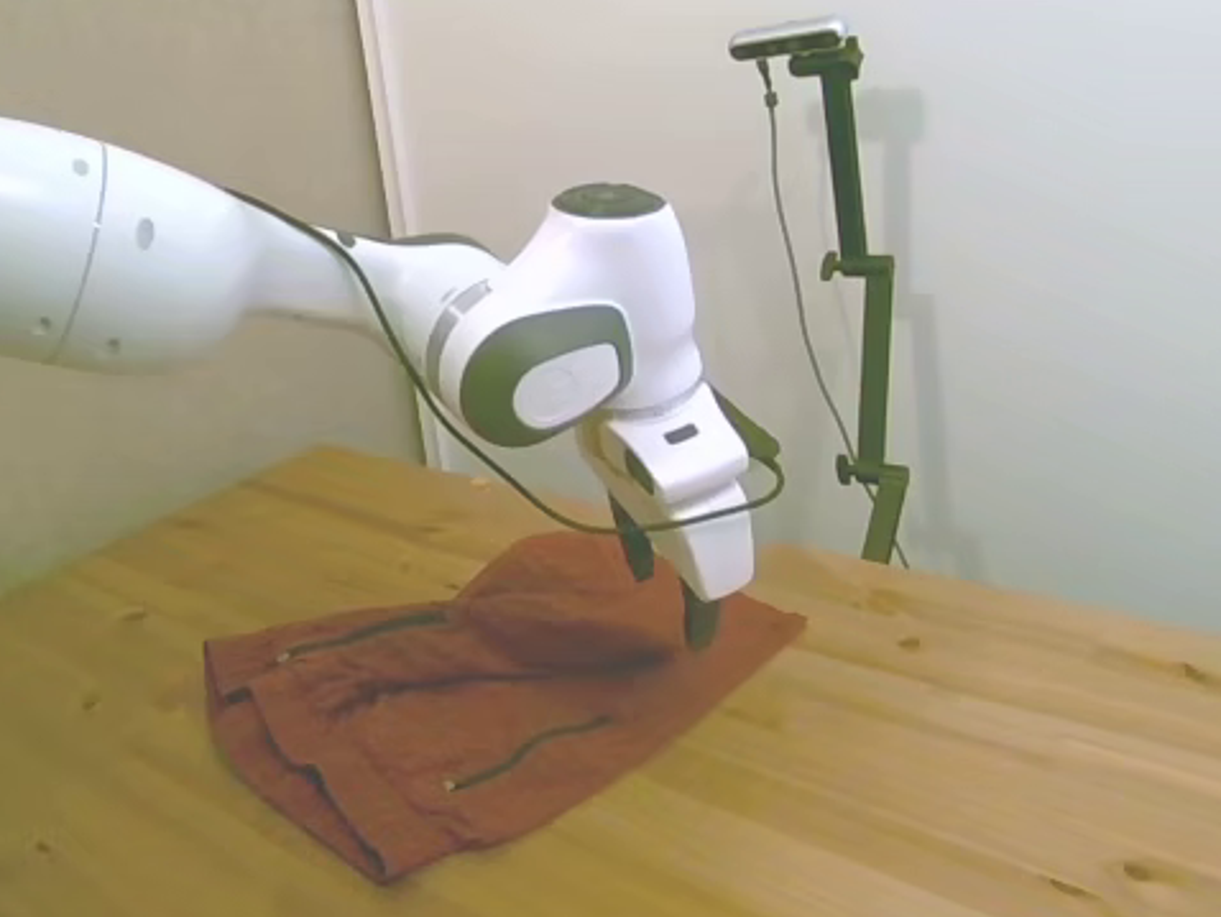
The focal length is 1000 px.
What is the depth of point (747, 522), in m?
0.621
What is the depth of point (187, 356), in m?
0.470
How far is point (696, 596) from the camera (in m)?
0.686
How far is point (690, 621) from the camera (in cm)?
70.4
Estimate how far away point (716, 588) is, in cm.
63.0
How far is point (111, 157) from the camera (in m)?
0.464
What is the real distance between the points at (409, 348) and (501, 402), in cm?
9.2
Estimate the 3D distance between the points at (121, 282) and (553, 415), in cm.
25.5
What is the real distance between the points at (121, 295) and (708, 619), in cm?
47.4
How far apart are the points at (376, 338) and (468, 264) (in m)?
0.079
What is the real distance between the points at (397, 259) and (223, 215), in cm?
19.3
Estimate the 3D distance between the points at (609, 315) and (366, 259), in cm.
15.9
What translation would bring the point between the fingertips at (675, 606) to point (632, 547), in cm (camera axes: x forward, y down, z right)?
1.8, -4.1, -3.0
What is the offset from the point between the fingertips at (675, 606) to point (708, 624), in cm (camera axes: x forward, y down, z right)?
-5.8, -0.3, 1.2
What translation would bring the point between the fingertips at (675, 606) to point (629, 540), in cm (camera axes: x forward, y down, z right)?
1.7, -4.7, -3.3
